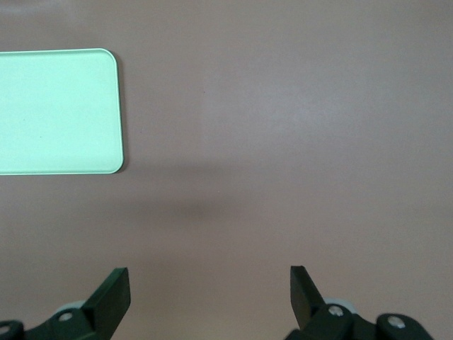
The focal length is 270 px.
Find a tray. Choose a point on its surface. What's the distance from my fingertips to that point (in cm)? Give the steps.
Where the fingertips would meet: at (210, 270), depth ≈ 16.4 cm
Tray: at (60, 120), depth ≈ 60.0 cm
Forward = object depth - fingertip depth = 60.0 - 16.4 = 43.6 cm
Right of the fingertips ≈ -36.0 cm
Down from the fingertips ≈ -17.3 cm
Straight-line distance = √(forward² + right² + down²) = √(43.6² + (-36.0)² + (-17.3)²) = 59.1 cm
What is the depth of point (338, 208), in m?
0.59
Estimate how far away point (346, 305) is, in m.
0.62
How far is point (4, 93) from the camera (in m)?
0.60
